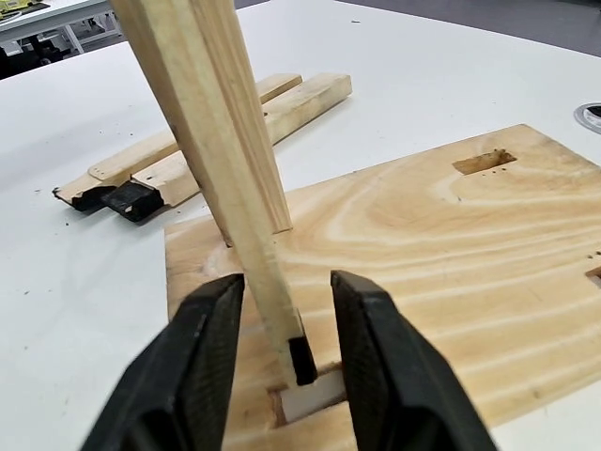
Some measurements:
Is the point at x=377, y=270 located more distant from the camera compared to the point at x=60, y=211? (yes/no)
No
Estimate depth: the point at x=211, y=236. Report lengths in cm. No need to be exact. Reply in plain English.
The point at x=211, y=236 is at a depth of 16 cm.
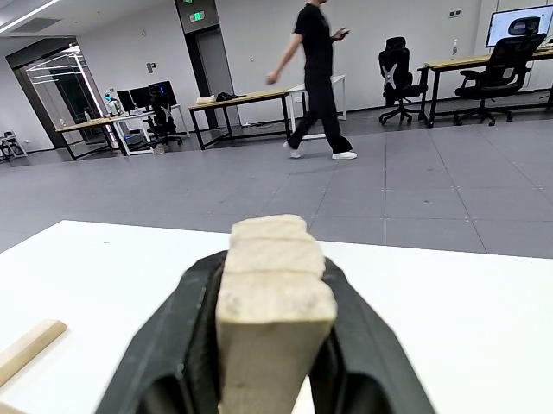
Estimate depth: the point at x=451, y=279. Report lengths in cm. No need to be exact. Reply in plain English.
The point at x=451, y=279 is at a depth of 30 cm.
